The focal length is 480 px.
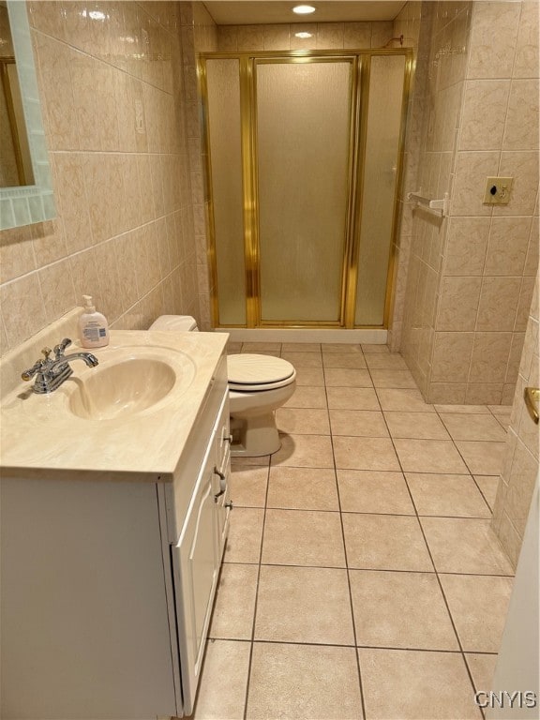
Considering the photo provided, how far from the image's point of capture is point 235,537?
1735 millimetres

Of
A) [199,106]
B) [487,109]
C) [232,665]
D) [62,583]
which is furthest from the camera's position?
[199,106]

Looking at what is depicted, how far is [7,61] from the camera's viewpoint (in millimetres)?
1103

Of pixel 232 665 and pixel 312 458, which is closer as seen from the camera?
pixel 232 665

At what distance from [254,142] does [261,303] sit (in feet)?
3.59

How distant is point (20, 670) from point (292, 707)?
655mm

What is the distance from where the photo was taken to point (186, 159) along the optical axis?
2.97 m

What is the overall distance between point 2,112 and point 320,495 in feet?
5.38

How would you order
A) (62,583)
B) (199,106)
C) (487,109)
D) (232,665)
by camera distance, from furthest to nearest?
(199,106) > (487,109) > (232,665) > (62,583)

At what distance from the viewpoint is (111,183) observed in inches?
67.9

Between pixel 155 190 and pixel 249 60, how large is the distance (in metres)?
1.32

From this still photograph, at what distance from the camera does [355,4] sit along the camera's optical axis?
300cm

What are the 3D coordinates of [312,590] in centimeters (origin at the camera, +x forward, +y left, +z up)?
(153, -14, -74)

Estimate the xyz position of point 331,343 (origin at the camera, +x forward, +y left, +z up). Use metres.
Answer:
(3.56, -0.46, 0.12)

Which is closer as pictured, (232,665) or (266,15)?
(232,665)

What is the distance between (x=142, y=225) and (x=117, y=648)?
5.36 ft

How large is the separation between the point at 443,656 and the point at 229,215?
9.16 ft

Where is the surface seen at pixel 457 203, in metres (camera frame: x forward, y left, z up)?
(2.31, -0.90, 0.75)

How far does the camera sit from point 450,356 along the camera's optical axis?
2584mm

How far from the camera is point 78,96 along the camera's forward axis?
57.6 inches

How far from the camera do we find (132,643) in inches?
38.4

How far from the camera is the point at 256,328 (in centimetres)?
360

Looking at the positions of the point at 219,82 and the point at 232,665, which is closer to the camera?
the point at 232,665
